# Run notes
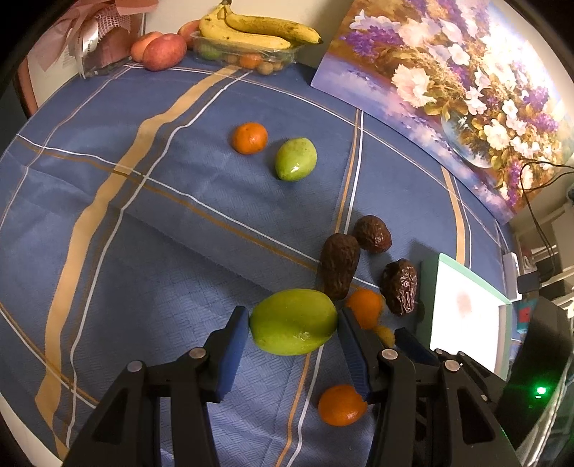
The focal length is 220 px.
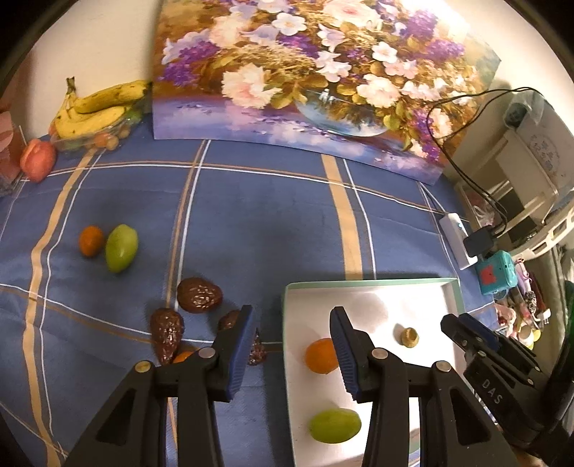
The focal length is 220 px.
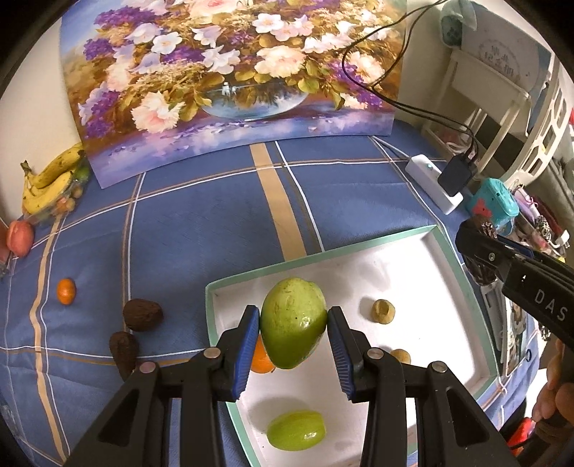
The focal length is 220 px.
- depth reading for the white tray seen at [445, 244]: 23.5 centimeters
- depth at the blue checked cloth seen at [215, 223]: 25.2 centimeters
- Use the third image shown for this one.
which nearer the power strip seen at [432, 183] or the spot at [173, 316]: The spot at [173, 316]
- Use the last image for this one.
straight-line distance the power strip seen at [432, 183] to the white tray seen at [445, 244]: 12.6 centimeters
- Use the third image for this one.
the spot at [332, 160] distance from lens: 32.4 centimeters
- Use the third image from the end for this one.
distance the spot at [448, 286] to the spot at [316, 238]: 19.6 centimeters
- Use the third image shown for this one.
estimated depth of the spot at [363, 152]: 34.7 centimeters
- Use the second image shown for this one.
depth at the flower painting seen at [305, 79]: 24.5 centimeters
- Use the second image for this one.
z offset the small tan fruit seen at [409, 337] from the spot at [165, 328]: 6.6 centimeters
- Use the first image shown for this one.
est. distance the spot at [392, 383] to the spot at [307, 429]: 12.9 centimeters
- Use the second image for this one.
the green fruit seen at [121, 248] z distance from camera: 17.5 centimeters
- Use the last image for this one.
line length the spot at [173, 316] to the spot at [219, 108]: 29.4 centimeters
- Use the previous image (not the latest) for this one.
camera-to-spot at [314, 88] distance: 25.6 centimeters
